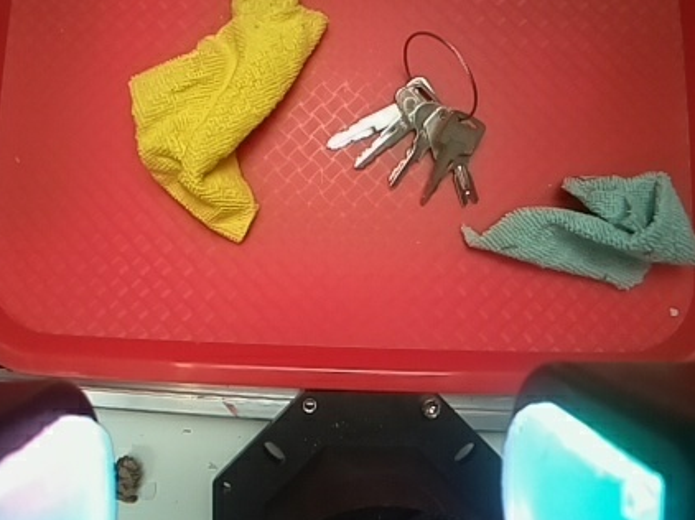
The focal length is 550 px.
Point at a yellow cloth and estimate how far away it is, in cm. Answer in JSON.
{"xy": [221, 104], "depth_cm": 27.4}
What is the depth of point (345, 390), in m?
0.280
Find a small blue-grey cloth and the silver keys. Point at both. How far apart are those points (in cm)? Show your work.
Small blue-grey cloth: pixel (605, 229), depth ≈ 26.0 cm
Silver keys: pixel (424, 137), depth ≈ 29.6 cm
Offset across the image ≈ 9.5 cm
Depth offset = 29.6 − 26.0 = 3.6 cm
Straight-line distance = √(offset across the image² + depth offset²) = √(9.5² + 3.6²) = 10.2 cm
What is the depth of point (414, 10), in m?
0.305
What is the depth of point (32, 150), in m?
0.303
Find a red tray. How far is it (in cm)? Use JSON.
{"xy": [333, 328], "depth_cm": 29.0}
